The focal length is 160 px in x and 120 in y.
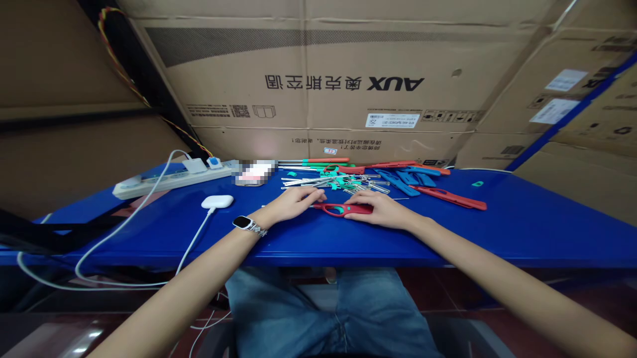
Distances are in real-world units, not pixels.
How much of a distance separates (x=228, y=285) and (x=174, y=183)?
1.189 feet

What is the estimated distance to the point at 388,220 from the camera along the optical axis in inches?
11.58

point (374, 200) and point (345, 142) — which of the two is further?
point (345, 142)

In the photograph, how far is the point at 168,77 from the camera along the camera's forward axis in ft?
1.281

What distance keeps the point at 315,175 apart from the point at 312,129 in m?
0.186

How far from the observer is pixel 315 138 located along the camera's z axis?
1.656ft

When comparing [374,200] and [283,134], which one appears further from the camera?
[283,134]

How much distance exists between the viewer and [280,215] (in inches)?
10.91

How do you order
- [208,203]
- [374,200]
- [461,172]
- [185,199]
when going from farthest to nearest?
[461,172] > [185,199] > [208,203] > [374,200]

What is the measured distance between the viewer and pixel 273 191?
1.410 feet

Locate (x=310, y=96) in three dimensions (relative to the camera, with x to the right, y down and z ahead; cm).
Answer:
(-3.4, -28.3, 41.4)

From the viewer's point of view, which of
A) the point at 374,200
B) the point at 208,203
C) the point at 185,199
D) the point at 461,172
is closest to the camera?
the point at 374,200

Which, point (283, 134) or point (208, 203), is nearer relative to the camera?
point (208, 203)

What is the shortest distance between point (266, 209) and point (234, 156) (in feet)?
1.285

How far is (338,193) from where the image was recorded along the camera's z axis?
1.416 ft

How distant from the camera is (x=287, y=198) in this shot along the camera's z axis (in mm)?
291

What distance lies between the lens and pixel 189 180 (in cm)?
43.2

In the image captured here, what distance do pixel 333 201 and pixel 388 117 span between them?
1.131 feet

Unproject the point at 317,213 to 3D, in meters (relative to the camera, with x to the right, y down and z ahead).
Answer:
(-0.015, 0.098, 0.346)

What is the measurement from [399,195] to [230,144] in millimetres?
558

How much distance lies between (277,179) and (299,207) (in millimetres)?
215

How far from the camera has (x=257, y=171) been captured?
50.5 cm

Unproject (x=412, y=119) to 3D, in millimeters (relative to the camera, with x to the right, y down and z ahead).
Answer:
(249, -223, 451)
